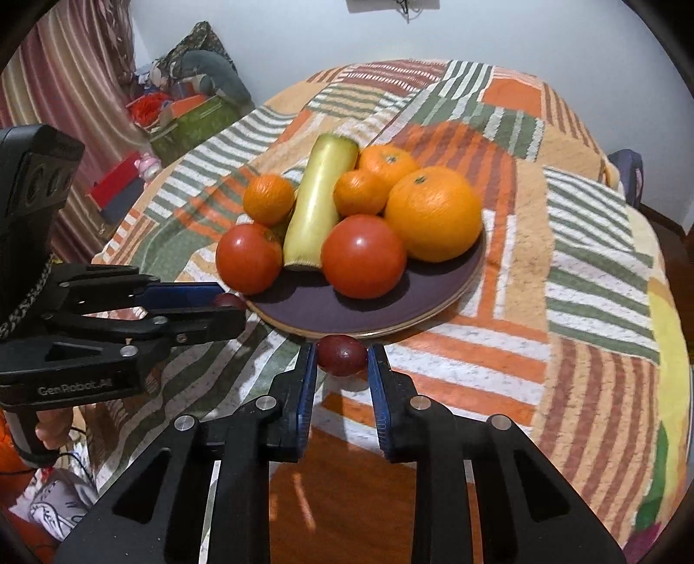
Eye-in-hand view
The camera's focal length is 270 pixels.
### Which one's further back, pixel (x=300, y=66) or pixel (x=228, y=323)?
Pixel (x=300, y=66).

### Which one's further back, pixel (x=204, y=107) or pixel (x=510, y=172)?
Pixel (x=204, y=107).

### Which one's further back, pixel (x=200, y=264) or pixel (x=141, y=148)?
Pixel (x=141, y=148).

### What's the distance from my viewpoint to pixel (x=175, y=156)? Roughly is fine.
About 123cm.

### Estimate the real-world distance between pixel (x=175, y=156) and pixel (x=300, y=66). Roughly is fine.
About 88cm.

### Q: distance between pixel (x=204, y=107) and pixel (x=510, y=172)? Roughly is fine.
About 157cm.

